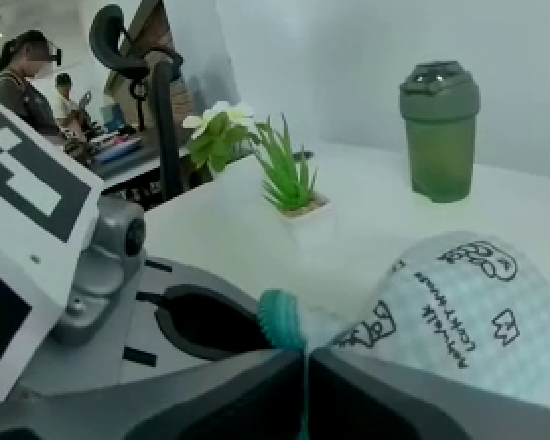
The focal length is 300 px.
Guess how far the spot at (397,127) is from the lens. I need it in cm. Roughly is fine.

The spot at (397,127) sits about 55 cm away.

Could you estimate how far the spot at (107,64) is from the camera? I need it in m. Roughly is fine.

Somewhere near 0.56 m.

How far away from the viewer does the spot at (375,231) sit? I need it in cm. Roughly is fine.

30 cm, roughly.

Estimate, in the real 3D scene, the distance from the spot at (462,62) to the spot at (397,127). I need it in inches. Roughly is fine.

Estimated: 7 in.

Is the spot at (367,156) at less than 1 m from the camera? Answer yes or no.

Yes.

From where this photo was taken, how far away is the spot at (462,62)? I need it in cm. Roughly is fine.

It's roughly 38 cm from the lens.

